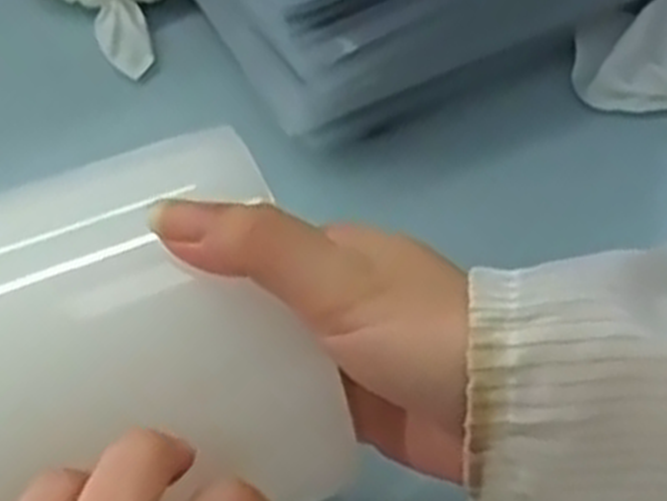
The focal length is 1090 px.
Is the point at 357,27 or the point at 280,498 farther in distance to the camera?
the point at 357,27

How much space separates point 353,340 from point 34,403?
0.322ft

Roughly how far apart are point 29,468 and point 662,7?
1.193 ft

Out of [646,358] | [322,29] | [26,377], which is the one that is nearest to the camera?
[646,358]

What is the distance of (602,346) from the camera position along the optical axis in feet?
0.895

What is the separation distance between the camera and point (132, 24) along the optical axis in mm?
544

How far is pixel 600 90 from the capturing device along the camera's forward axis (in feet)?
1.636

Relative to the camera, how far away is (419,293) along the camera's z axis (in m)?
0.290

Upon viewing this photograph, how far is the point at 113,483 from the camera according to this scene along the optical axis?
0.859ft

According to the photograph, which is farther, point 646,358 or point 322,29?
point 322,29

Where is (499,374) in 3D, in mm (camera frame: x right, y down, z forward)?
(42, 32, 277)

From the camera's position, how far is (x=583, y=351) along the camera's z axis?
0.274 metres

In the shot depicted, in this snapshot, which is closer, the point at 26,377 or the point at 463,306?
the point at 463,306

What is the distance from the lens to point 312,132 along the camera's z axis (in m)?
0.478

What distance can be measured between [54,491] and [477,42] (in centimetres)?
30.3

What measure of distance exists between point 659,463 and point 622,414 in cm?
1.8

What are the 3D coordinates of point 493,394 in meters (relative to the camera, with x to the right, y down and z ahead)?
(0.041, 0.037, 0.278)

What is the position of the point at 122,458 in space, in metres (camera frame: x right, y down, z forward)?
(-0.050, 0.050, 0.268)

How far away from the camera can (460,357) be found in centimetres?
28.1

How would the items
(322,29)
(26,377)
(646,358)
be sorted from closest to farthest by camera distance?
(646,358) → (26,377) → (322,29)

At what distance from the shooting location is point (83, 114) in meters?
0.604

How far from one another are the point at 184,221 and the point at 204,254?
0.036 feet
